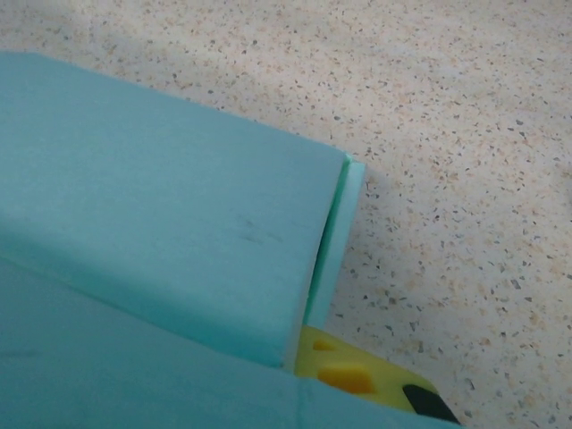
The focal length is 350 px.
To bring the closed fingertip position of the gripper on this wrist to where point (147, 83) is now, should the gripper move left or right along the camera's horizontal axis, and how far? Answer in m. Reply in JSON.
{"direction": "left", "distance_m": 0.082}

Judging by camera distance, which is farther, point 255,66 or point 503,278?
point 255,66

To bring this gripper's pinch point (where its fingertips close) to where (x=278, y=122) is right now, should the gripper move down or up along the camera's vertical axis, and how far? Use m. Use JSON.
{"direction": "up", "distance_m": 0.087}

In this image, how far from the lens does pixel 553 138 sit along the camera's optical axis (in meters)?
0.20

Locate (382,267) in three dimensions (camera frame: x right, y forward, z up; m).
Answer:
(0.043, 0.157, -0.022)

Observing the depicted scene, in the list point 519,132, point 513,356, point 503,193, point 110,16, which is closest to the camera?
point 513,356

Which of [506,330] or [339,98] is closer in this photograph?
[506,330]

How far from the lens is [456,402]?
5.19 inches

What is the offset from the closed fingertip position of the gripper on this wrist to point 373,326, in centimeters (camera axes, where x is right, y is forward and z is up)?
(3.4, 5.1, -1.0)

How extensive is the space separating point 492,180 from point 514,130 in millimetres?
44

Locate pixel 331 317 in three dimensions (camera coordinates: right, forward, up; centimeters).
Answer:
(1.8, 14.4, -4.1)

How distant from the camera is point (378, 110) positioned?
0.667 feet

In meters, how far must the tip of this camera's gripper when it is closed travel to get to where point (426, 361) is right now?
0.07

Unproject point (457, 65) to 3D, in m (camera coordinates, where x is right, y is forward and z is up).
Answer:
(0.112, 0.228, 0.100)

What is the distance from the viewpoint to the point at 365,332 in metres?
0.14

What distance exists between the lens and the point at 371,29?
0.24 m

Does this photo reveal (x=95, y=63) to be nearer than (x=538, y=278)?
No

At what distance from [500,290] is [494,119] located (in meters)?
0.11

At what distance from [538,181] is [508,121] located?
43 millimetres

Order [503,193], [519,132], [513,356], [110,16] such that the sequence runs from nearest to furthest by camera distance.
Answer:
[513,356]
[503,193]
[519,132]
[110,16]

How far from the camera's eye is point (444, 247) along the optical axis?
0.16 meters

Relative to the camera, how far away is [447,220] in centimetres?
17.0

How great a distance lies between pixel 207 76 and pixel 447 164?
0.479ft

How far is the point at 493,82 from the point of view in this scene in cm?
22.2

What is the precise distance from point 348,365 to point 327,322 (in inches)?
2.90

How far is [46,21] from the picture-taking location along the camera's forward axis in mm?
222

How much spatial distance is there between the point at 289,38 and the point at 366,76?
5.8cm
